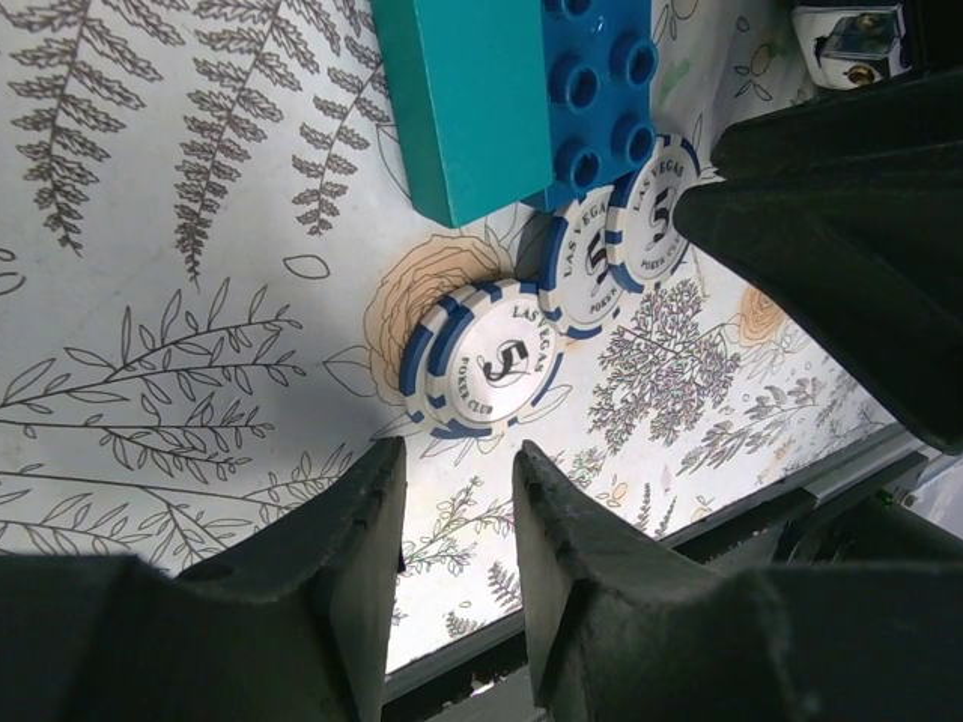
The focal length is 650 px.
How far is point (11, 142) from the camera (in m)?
0.085
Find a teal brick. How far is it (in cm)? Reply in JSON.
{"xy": [462, 45], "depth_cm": 10.3}
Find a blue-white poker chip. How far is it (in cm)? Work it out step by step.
Location: (644, 239)
Edges: (637, 292), (664, 135)
Span in pixels = sqrt((664 - 637)**2 + (292 - 135)**2) = 159 px
Physical span ~ 3.8 cm
Depth = focal length * physical span / span in pixels = 650 * 3.8 / 159 = 15.5 cm
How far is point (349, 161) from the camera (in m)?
0.114
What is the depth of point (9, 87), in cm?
8.2
